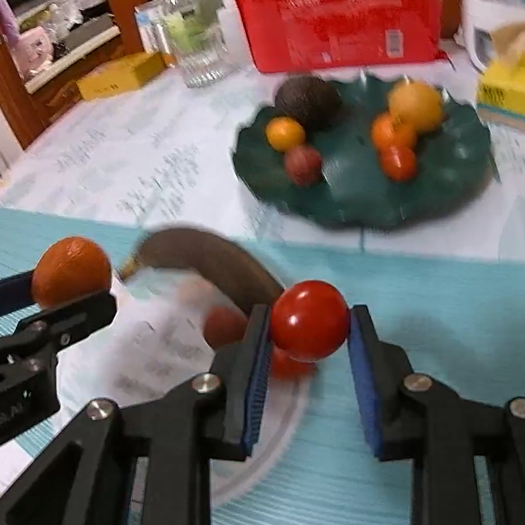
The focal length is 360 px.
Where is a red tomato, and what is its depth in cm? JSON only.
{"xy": [309, 319], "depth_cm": 10.6}
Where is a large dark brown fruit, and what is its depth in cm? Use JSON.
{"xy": [309, 100], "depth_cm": 33.4}
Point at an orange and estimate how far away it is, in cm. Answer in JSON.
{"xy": [387, 131], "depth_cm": 29.2}
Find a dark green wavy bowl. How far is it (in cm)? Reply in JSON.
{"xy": [354, 194], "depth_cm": 28.8}
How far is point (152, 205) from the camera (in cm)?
32.9
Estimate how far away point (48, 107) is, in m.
1.16
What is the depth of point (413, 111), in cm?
30.6
